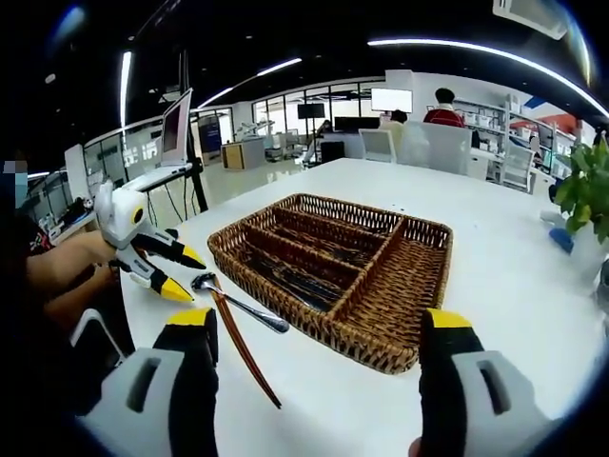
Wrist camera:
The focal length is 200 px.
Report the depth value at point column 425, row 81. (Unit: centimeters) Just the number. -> 332.5
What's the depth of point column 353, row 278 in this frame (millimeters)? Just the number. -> 243
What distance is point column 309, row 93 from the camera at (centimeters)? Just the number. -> 487.8
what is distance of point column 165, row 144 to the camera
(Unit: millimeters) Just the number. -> 577
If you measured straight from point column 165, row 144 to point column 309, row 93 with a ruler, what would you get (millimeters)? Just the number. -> 5503
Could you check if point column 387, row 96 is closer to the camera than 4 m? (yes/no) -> Yes.
